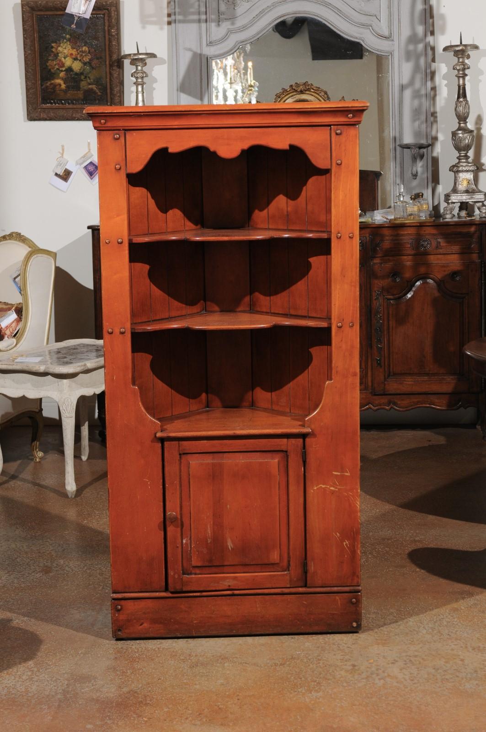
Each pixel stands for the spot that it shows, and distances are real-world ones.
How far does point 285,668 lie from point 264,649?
145 millimetres

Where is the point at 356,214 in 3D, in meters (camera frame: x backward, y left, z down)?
(-2.70, -0.36, -0.47)

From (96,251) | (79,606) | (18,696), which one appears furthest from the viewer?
(96,251)

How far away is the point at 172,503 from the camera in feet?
9.32

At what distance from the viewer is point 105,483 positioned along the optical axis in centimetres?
454

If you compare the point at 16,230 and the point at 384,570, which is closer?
the point at 384,570

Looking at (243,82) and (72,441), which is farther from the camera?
(243,82)

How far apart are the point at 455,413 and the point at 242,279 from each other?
9.79ft

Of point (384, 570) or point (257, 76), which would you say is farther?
point (257, 76)

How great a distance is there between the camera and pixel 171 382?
122 inches

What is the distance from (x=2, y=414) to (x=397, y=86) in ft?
10.3

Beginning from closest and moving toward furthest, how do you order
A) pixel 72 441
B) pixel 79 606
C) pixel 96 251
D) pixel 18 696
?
pixel 18 696
pixel 79 606
pixel 72 441
pixel 96 251

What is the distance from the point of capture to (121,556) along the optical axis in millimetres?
2846

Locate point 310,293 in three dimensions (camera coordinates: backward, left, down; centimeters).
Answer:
(-296, -23, -25)

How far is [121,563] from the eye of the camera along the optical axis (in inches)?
112

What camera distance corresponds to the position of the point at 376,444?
5.25 meters

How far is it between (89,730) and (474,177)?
4.37 meters

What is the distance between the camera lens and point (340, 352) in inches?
109

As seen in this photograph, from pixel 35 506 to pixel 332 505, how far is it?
1876 mm

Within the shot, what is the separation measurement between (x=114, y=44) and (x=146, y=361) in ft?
10.5

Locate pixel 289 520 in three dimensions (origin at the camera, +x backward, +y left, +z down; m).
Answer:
(-2.84, -0.15, 0.51)

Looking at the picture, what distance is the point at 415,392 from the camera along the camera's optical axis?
17.2 ft

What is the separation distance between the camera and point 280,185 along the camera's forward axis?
9.91 feet
